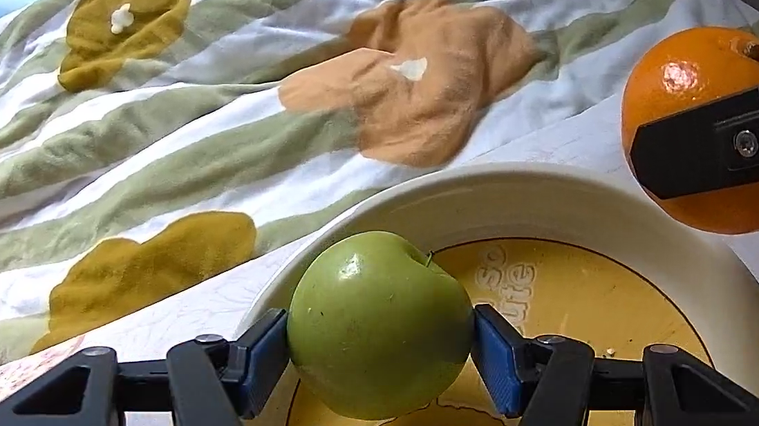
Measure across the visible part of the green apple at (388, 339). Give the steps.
Physical span ≈ 5.0 cm
Opposite edges: (312, 263), (441, 392)
Apparent span = √((441 − 312)² + (392 − 263)²) = 182 px
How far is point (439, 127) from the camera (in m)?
0.508
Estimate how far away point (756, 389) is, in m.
0.136
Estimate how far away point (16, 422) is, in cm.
6.0
